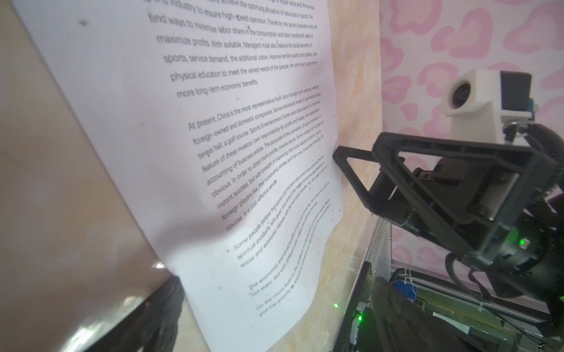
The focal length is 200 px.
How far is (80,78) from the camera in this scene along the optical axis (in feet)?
0.220

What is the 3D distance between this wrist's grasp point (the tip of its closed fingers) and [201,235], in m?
0.047

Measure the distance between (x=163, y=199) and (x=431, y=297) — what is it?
31.43 inches

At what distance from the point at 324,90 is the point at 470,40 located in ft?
1.048

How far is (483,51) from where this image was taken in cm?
31.9

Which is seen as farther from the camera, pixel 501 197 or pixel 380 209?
pixel 380 209

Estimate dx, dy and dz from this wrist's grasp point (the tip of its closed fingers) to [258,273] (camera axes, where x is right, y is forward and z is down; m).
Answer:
(-0.011, 0.052, 0.017)

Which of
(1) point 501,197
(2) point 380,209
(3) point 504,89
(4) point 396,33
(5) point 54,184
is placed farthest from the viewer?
(4) point 396,33

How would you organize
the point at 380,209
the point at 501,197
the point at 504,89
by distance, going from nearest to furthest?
the point at 501,197, the point at 504,89, the point at 380,209

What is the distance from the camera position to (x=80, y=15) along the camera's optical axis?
2.58 inches

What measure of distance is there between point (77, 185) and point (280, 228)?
125 mm

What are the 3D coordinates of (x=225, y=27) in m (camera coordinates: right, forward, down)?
(-0.027, 0.107, -0.075)

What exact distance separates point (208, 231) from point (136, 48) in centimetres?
8.6

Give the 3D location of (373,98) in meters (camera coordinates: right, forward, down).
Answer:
(0.167, 0.333, -0.122)

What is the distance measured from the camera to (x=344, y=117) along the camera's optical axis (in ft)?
0.795

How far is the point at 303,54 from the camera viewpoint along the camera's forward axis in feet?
0.538

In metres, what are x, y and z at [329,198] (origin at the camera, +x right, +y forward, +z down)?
(0.063, 0.230, 0.024)

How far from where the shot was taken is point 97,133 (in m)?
0.072

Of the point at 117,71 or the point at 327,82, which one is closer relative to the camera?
the point at 117,71

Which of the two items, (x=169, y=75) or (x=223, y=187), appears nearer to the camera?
(x=169, y=75)

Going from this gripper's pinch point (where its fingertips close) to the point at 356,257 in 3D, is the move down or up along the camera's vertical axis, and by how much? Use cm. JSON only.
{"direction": "down", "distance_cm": 7.9}

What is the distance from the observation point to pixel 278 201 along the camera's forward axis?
0.156 m

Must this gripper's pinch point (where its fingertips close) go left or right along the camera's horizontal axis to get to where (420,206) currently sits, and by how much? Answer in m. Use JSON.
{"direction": "right", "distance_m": 0.093}

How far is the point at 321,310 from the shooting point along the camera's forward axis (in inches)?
9.64

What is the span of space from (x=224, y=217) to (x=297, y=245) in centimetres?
9.1

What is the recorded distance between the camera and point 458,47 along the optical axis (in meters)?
0.331

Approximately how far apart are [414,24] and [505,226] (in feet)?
1.221
